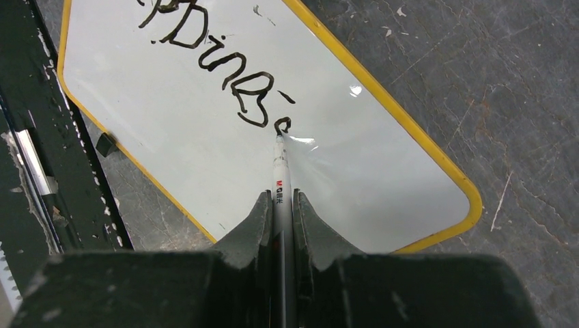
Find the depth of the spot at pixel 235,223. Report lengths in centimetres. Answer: 25.4 cm
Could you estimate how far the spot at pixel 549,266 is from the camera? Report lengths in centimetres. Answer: 32.5 cm
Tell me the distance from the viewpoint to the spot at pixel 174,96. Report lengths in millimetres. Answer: 215 mm
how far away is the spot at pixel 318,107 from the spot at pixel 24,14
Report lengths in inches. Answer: 13.0 in
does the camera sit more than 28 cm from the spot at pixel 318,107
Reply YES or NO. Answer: NO
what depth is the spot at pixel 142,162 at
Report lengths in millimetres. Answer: 273 mm
